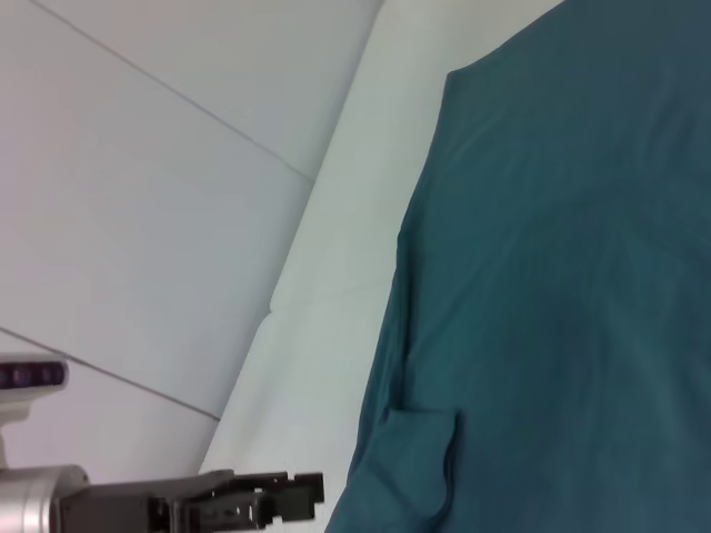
Find the distance between the shirt near 556,279 and the camera. (Unit: cm) Number only.
48.4
Would you say point 112,452 or point 621,202 is farther from the camera?
point 112,452
Is it point 248,114 or point 643,106 that's farther from the camera?
point 248,114
Taking point 73,422 as the reference, how far behind it is point 292,49 in depth? (Unit: cm) Number only.
24.3
What distance separates point 189,203 from the camera? (Unit: cm) Number only.
90.0
How far is point 248,114 from the shirt near 556,279? (Unit: cm) Number only.
61.6
